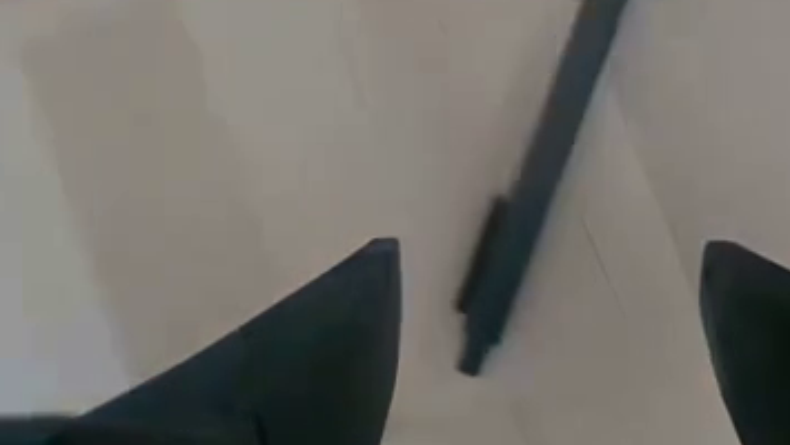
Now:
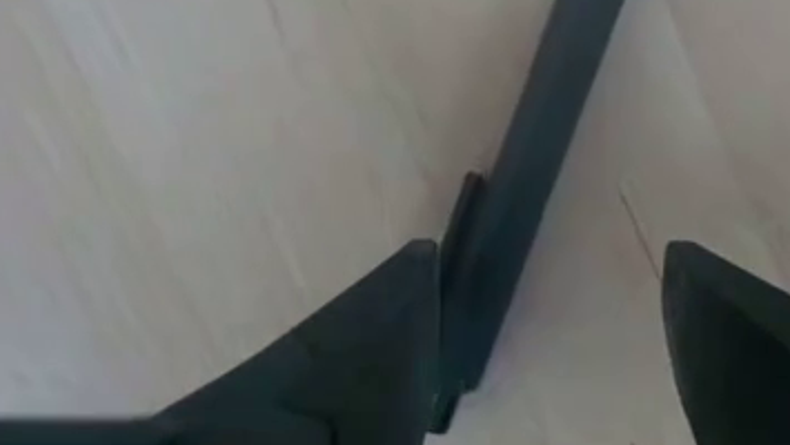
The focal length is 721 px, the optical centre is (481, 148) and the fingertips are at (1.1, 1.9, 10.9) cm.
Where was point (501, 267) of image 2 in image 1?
[514, 260]
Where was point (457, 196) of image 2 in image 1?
[486, 211]
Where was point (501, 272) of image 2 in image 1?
[514, 264]
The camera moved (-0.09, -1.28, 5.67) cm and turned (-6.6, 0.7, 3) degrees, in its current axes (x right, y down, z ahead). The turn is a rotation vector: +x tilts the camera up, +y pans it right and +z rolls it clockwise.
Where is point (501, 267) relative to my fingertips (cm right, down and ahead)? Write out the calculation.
Match in image 1: (514, 260)
Lens distortion: small
Corrected for the turn = (514, 260) rotated by (6.6, -0.7, -3) degrees = (508, 174)
Parallax in y = 174 - 267 = -93 px
Pixels from centre = 174 - 148 = 26 px
Depth = (focal length * move down - pixels from centre * move ahead) / parallax = (721 * (-1.28) - 26 * 5.67) / (-93) = (-922.88 - 147.42) / (-93) = -1070.3 / (-93) = 11.5 cm
Right of the camera = (x - centre x) * depth / focal length = (501 - 481) * 11.5 / 721 = 0.3 cm
Down from the camera = (y - centre y) * depth / focal length = (267 - 148) * 11.5 / 721 = 1.9 cm
From the fingertips = (right, down, depth) - fingertips = (0.3, 1.9, 11.5) - (1.1, 1.9, 10.9) = (-0.8, 0.0, 0.6) cm
Between the fingers? maybe
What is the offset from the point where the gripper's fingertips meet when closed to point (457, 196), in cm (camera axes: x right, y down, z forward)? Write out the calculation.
Match in image 1: (486, 211)
Lens distortion: small
Corrected for the turn = (486, 211) rotated by (6.6, -0.7, -3) degrees = (478, 128)
Parallax in y = 128 - 196 = -68 px
Pixels from centre = 128 - 148 = -20 px
Depth = (focal length * move down - pixels from centre * move ahead) / parallax = (721 * (-1.28) - (-20) * 5.67) / (-68) = (-922.88 - (-113.4)) / (-68) = -809.48 / (-68) = 11.9 cm
Right of the camera = (x - centre x) * depth / focal length = (457 - 481) * 11.9 / 721 = -0.4 cm
Down from the camera = (y - centre y) * depth / focal length = (196 - 148) * 11.9 / 721 = 0.8 cm
From the fingertips = (right, down, depth) - fingertips = (-0.4, 0.8, 11.9) - (1.1, 1.9, 10.9) = (-1.5, -1.1, 1.0) cm
Between the fingers? maybe
